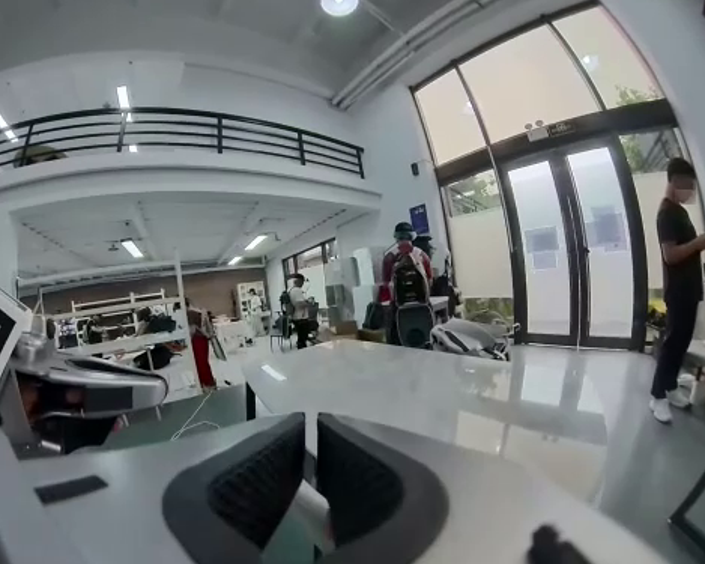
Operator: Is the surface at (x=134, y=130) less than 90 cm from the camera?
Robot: No.
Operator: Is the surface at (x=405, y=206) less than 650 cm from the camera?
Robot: Yes.
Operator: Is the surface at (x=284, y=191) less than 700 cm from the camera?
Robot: Yes.
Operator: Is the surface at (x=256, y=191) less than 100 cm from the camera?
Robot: No.
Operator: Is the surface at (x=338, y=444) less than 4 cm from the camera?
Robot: No.
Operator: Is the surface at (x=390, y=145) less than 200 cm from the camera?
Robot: No.
